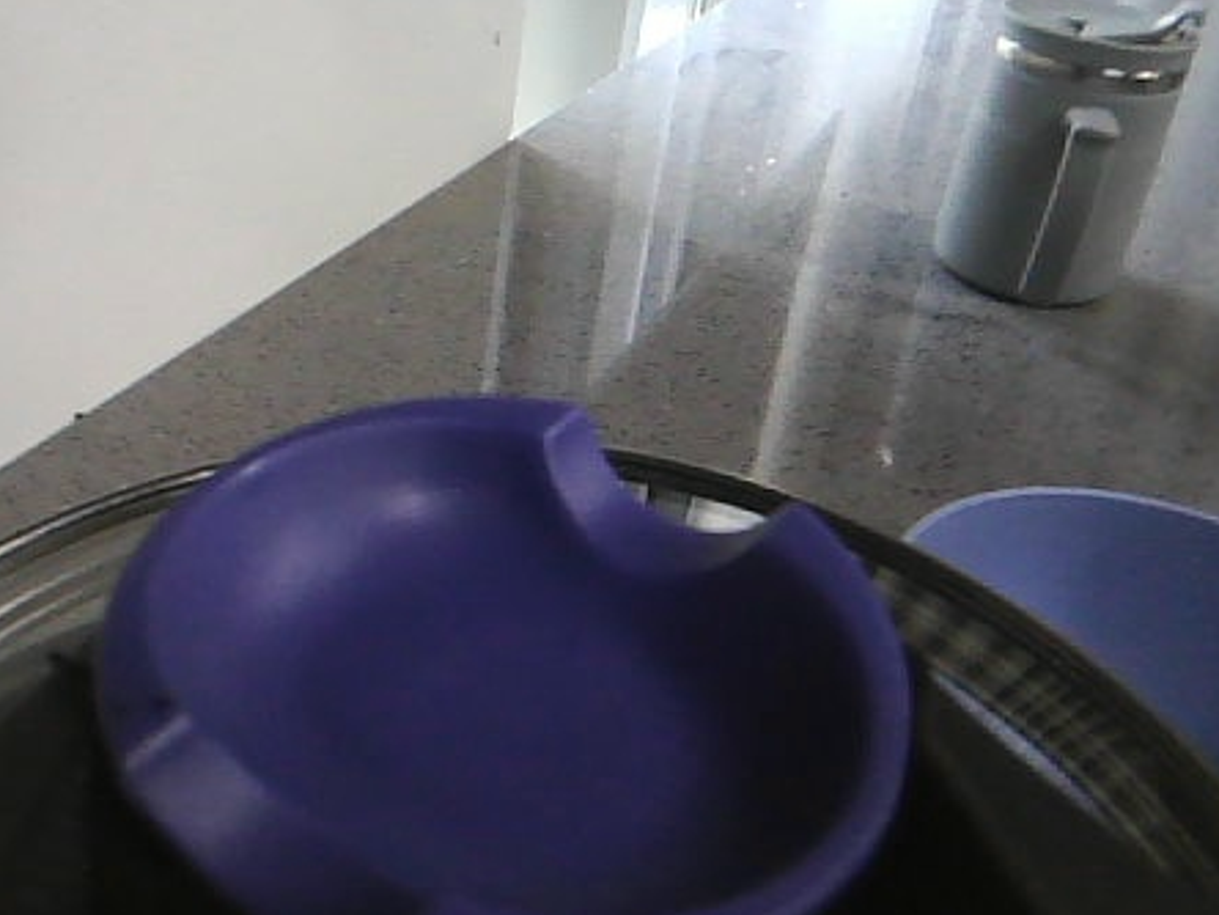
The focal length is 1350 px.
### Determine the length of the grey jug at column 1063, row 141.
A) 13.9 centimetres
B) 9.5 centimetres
A

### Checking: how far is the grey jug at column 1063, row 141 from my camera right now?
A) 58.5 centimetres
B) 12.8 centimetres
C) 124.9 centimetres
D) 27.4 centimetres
A

